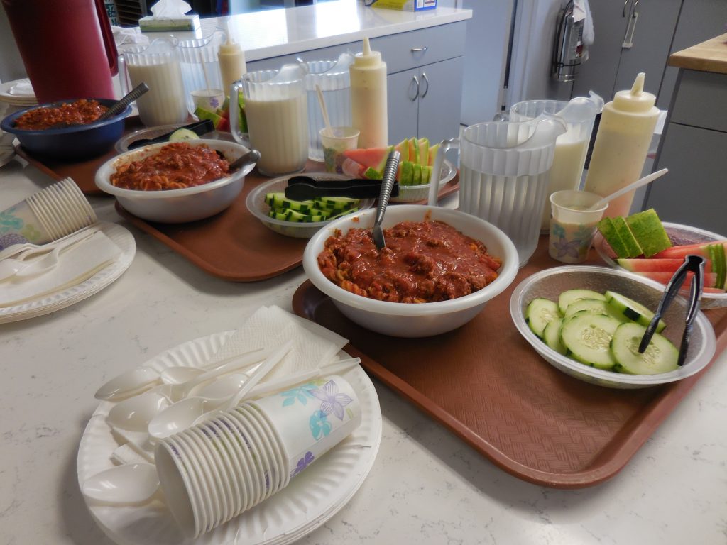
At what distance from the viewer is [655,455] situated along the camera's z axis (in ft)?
1.99

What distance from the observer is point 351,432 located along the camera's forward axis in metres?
0.57

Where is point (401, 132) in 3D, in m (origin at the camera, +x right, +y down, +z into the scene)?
(0.23, -0.86, 3.09)

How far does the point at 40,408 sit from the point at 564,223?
883 mm

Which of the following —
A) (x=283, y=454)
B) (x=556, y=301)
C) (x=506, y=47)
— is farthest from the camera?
(x=506, y=47)

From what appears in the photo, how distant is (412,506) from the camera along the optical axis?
1.82 feet

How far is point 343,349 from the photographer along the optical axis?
75 centimetres

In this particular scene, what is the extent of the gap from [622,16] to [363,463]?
422cm

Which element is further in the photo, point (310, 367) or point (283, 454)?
point (310, 367)

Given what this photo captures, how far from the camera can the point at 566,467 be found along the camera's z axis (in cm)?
58

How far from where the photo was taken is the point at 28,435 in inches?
25.6

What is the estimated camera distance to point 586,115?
0.94 m

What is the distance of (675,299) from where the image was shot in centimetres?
74

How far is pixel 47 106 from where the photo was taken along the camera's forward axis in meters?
1.49

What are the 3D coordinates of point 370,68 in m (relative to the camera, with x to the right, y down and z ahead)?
(0.02, -0.48, 1.19)

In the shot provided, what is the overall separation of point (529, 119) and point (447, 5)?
3.40 metres

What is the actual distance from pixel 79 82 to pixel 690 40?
12.5ft

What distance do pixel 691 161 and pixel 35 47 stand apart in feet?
7.88

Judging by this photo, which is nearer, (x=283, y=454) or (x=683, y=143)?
(x=283, y=454)

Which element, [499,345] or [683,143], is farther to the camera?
[683,143]

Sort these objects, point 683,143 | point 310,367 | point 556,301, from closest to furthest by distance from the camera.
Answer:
point 310,367 < point 556,301 < point 683,143

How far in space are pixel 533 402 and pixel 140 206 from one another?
2.80ft

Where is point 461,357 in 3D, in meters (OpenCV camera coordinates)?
(0.14, 0.13, 0.75)
